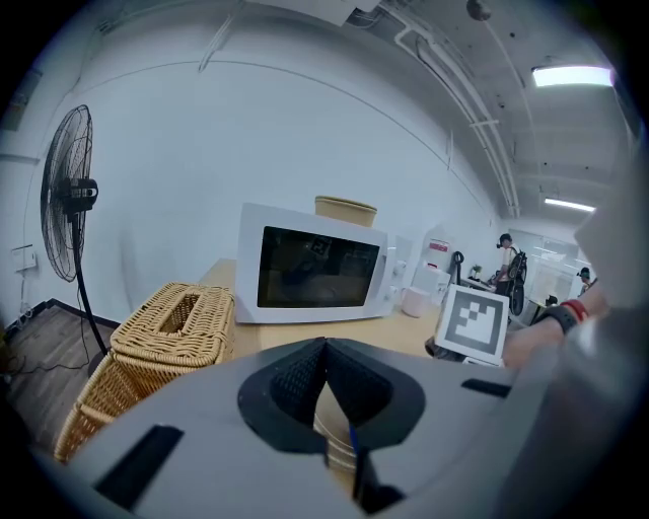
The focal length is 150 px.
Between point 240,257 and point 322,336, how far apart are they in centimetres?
24.2

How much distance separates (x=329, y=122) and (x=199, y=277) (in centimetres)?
146.9

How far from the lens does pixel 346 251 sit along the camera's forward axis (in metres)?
0.337

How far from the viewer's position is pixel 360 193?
1.155m

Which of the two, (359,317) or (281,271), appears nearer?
(281,271)

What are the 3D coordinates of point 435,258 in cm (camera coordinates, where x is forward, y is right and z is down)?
(147.5, 122.5, -2.1)

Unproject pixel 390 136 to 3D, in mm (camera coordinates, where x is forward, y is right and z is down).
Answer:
(1139, 626, -1173)

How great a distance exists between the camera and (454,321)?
0.369ft

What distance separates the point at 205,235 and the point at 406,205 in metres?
1.695

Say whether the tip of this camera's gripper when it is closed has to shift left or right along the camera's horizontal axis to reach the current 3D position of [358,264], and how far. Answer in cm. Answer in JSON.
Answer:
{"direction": "right", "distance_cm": 7.3}

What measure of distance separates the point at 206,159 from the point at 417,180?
1837 millimetres

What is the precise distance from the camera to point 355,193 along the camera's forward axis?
1140 millimetres

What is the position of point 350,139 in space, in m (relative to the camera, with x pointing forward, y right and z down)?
(1.022, 0.207, -0.967)

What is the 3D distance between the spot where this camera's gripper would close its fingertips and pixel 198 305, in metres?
0.208

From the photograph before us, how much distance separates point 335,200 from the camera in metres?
0.368

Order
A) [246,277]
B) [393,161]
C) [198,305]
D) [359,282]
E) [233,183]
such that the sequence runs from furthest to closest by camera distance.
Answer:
1. [393,161]
2. [233,183]
3. [359,282]
4. [246,277]
5. [198,305]

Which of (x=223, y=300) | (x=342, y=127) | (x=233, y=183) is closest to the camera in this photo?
(x=223, y=300)

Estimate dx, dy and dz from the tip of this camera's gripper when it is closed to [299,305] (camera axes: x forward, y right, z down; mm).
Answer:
(221, -63, 46)

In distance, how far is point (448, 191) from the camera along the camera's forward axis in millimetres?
1583

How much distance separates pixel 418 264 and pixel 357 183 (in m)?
1.150

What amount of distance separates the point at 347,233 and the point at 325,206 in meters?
0.108

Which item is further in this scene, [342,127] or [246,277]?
[342,127]

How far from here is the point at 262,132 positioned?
31.67 inches

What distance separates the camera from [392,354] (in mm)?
76

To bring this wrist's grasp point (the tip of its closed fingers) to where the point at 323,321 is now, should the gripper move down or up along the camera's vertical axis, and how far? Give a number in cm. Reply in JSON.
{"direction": "down", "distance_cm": 10.6}

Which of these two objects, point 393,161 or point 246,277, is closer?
point 246,277

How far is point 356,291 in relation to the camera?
37.9 cm
